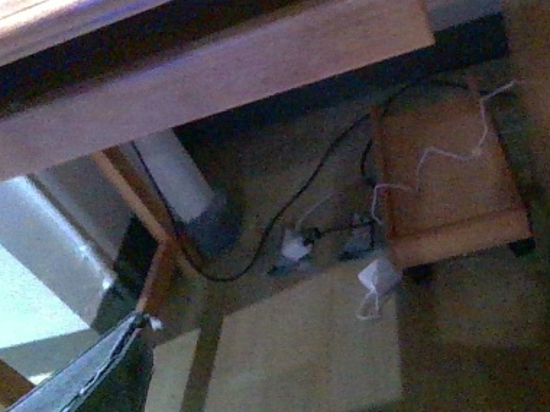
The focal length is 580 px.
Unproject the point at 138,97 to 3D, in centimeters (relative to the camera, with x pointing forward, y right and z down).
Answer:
(38.3, -8.7, -7.0)

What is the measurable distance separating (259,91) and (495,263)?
73.7 centimetres

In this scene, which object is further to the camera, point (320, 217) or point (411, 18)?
point (320, 217)

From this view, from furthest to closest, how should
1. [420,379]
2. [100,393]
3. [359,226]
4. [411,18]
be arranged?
1. [359,226]
2. [420,379]
3. [411,18]
4. [100,393]

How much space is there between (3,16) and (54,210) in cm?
81.7

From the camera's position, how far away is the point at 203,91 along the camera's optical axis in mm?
377

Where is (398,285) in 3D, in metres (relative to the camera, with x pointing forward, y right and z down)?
(1.031, 0.226, 0.145)

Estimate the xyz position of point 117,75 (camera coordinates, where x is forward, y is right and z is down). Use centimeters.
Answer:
(38.1, -9.9, -8.3)

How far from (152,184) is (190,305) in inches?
10.43

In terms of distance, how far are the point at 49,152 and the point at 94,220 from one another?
82.0 centimetres

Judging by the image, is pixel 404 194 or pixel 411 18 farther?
pixel 404 194

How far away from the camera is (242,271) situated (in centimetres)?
123.3

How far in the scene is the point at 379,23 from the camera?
13.26 inches

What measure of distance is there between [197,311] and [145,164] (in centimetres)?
31.7

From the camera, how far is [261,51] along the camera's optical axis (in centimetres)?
35.3

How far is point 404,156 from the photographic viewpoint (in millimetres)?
1100

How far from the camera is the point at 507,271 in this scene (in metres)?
0.953

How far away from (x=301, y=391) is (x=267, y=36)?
2.485 feet

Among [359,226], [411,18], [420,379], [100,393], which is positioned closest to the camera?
[100,393]

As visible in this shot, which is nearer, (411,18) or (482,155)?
(411,18)

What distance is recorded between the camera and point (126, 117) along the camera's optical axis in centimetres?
39.4

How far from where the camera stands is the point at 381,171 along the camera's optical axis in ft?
3.566

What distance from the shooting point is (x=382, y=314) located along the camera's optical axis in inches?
39.66
